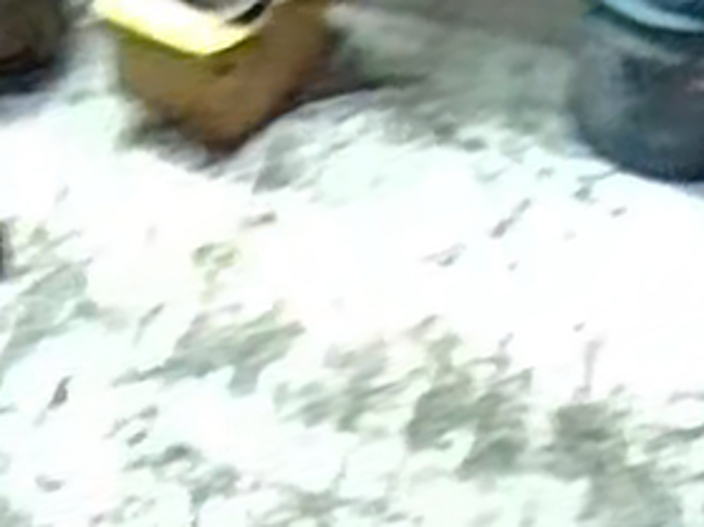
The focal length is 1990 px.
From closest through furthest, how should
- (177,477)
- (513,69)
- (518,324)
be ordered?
1. (177,477)
2. (518,324)
3. (513,69)

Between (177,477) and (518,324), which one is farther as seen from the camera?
(518,324)

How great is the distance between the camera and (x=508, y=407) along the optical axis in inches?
32.11

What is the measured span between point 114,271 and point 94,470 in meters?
0.119

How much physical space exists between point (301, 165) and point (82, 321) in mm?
145

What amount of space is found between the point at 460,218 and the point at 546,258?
0.146ft

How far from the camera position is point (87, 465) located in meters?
0.776

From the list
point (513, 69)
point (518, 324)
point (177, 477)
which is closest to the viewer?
point (177, 477)

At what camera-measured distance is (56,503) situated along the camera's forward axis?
759 mm

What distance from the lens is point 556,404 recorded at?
0.818 m

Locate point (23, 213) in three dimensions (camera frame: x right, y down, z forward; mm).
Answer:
(-150, -23, 904)

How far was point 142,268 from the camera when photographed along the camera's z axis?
0.868m

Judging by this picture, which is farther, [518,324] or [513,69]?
[513,69]

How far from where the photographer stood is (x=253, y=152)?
934 mm

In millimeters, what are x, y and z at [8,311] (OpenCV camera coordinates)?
(-146, 20, 839)

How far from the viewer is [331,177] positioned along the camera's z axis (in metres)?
0.921

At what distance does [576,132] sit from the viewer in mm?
960

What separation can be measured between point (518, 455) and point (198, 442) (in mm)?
127

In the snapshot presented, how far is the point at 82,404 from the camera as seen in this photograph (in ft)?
2.629

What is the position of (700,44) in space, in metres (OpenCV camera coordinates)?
(0.155, -0.098, 0.900)

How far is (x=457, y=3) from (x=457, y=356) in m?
0.288

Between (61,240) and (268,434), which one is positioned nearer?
(268,434)

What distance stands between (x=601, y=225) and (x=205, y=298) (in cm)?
18.6
